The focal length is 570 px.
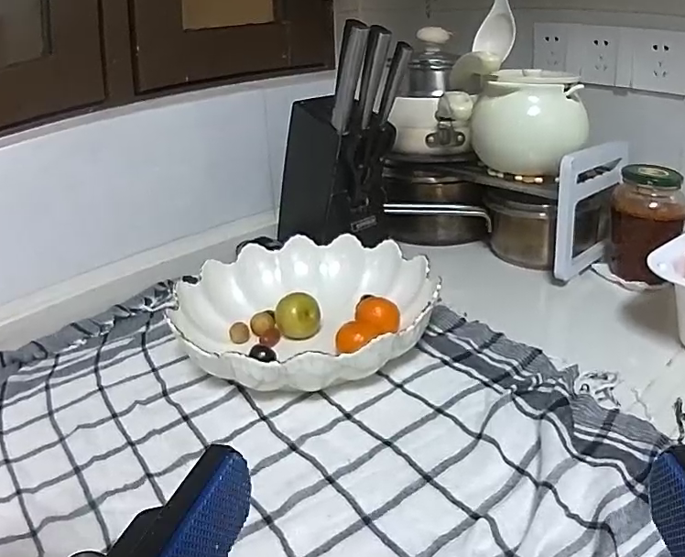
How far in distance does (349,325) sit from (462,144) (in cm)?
37.0

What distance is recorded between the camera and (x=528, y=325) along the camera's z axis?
60.3cm

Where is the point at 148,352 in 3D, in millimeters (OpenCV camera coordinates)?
(-225, 82, 620)

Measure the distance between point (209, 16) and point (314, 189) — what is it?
33.1 centimetres

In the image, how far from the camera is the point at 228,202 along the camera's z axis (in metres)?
0.815

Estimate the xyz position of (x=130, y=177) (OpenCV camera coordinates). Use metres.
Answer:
(-0.285, -0.132, 0.707)

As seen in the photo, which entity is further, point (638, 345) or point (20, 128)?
point (20, 128)

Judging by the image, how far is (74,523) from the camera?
15.05 inches

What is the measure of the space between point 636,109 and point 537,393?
47.6 centimetres

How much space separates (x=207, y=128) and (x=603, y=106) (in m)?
0.569

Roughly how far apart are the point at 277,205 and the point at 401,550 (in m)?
0.619

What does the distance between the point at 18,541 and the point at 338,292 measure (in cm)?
44.8

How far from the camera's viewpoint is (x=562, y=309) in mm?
624

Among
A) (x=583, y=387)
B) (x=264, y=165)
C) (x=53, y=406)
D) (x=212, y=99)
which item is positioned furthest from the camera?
(x=264, y=165)

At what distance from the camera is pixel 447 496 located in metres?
0.386

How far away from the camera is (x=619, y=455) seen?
391 mm

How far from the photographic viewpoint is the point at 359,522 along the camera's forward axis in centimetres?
37.3

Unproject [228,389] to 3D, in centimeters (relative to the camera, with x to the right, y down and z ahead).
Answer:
(-11.4, 10.7, 54.0)

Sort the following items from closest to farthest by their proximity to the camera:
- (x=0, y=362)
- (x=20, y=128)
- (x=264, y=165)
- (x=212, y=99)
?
(x=0, y=362) → (x=20, y=128) → (x=212, y=99) → (x=264, y=165)

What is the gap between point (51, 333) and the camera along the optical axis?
0.665m

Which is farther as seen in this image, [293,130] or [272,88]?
[272,88]

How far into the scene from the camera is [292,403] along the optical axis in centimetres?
51.1

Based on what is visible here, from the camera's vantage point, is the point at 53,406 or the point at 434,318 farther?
the point at 434,318
